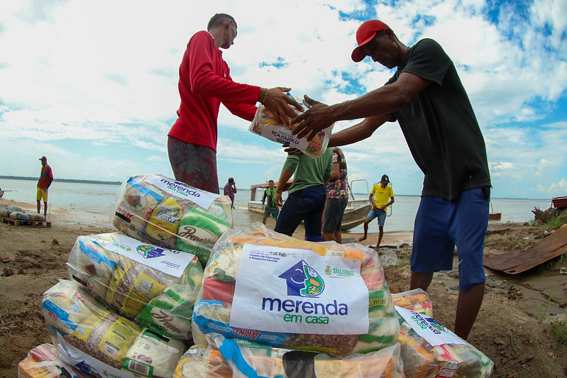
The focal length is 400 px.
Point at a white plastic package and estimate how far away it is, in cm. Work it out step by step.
Location: (286, 135)
Endpoints: (252, 119), (326, 147)
Span in the image = √((326 - 252)² + (147 - 119)²) = 79 px
Actual span ≈ 42.7 cm
Depth = focal length × actual span / span in the image = 400 × 42.7 / 79 = 216.2 cm
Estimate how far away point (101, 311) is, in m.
1.686
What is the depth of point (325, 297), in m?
1.443
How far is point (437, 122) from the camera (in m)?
2.111
